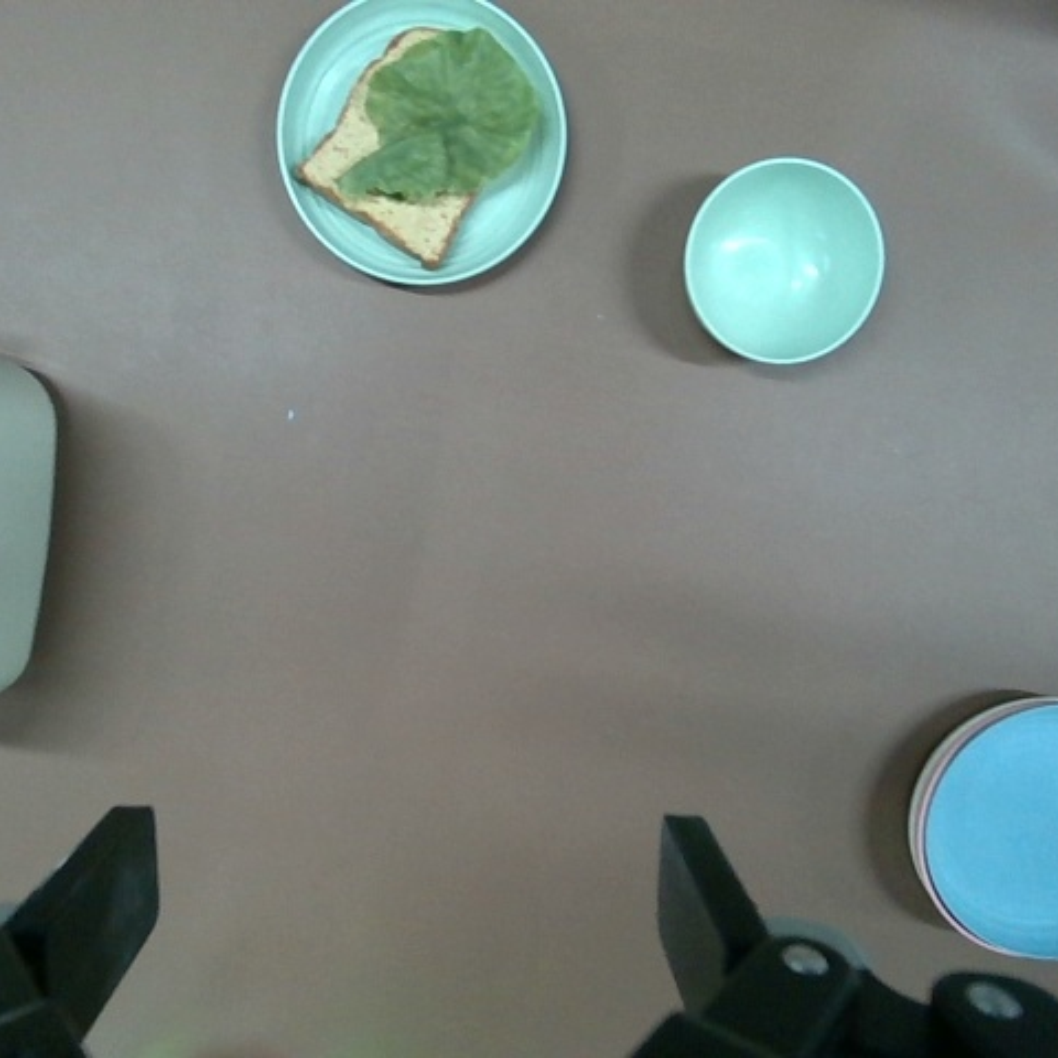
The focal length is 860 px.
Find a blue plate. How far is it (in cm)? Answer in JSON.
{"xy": [1041, 847], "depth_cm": 65.3}
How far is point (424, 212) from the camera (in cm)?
59.0
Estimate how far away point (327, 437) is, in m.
0.632
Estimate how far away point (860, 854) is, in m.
0.676
